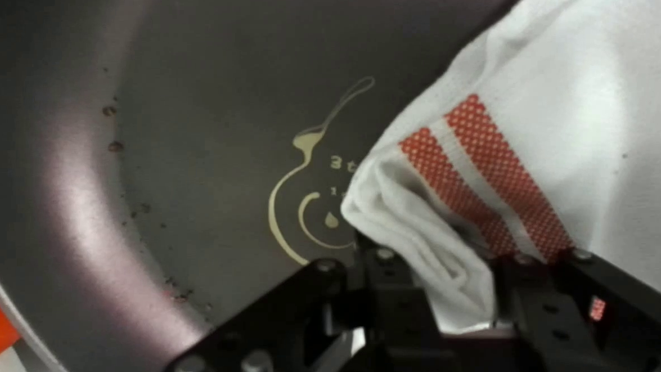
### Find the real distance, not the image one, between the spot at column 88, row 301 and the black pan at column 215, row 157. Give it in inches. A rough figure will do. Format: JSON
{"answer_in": 4}

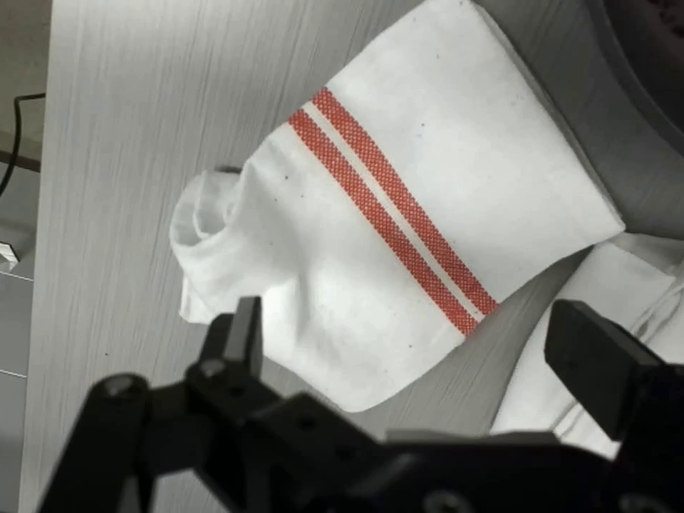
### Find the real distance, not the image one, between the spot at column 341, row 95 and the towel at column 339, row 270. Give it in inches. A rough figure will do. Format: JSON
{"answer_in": 3}

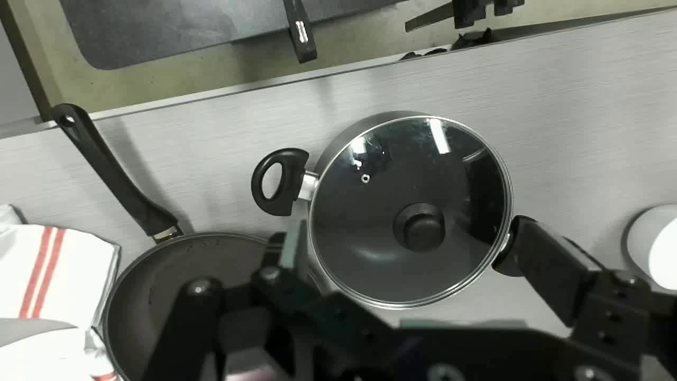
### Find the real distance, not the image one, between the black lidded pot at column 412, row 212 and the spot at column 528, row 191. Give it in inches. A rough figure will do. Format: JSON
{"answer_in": 10}

